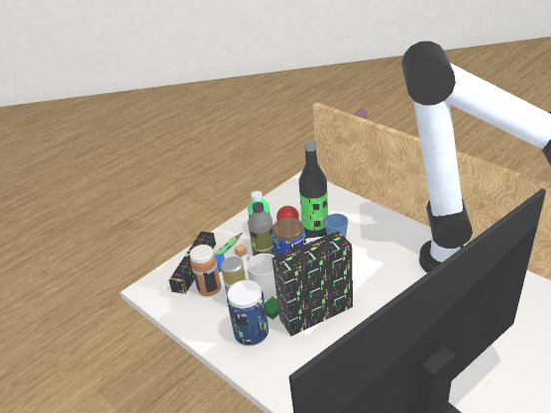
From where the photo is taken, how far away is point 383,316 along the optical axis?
71.6cm

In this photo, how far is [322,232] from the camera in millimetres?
1543

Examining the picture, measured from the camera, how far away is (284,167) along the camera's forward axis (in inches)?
117.21

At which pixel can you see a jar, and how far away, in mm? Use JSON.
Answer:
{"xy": [205, 270], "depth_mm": 1369}

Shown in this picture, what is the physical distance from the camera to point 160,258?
8.162ft

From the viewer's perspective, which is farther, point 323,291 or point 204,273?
point 204,273

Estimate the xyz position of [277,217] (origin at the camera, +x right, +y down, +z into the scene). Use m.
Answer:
(0.008, 0.032, 1.596)

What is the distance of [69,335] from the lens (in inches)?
85.95

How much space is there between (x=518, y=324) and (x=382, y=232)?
0.456m

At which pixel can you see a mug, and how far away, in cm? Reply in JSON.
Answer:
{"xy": [261, 267], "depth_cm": 143.3}

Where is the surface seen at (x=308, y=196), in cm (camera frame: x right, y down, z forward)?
(8.9, -2.6, 146.6)

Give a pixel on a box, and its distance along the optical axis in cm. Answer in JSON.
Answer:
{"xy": [313, 282], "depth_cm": 123.2}

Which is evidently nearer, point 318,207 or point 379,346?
point 379,346

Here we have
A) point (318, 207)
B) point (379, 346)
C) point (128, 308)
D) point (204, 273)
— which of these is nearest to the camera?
point (379, 346)

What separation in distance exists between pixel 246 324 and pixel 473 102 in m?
0.686

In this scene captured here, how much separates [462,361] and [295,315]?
0.407m

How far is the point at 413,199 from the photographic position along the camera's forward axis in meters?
1.666

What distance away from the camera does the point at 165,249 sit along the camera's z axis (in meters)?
2.533

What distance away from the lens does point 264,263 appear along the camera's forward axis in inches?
56.15

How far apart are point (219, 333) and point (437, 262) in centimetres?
57.3
